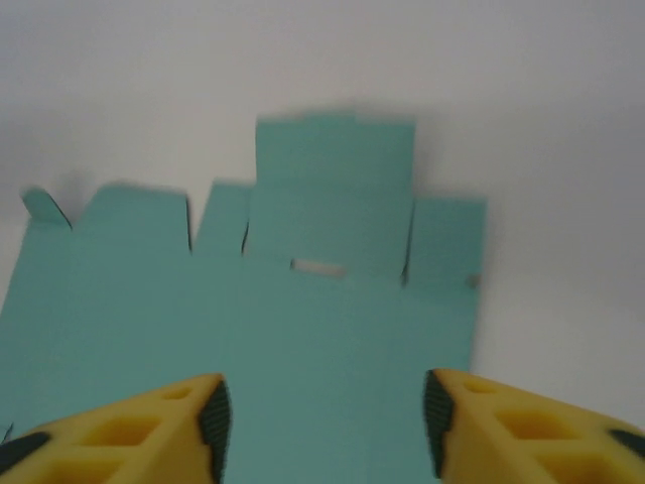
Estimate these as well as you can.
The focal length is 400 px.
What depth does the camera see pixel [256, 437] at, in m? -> Roughly 0.220 meters from the viewpoint.
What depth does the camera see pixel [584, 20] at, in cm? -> It's about 21.1 centimeters away.
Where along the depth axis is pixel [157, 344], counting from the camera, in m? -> The camera is 0.253 meters from pixel [157, 344].
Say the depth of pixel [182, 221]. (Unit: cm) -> Its depth is about 26.8 centimeters.
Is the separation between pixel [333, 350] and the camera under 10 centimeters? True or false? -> false
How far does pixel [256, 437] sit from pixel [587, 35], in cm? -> Just about 28.4 centimeters.
